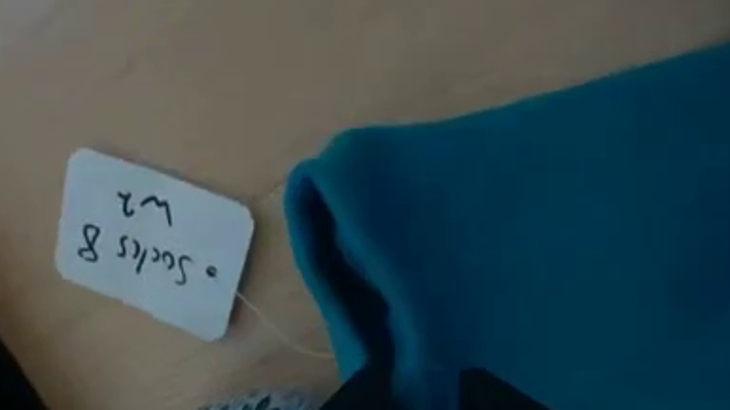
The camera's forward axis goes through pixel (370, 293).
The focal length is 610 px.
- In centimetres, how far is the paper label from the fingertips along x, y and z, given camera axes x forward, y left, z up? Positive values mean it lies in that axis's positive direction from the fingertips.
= (2.9, 5.9, 3.0)
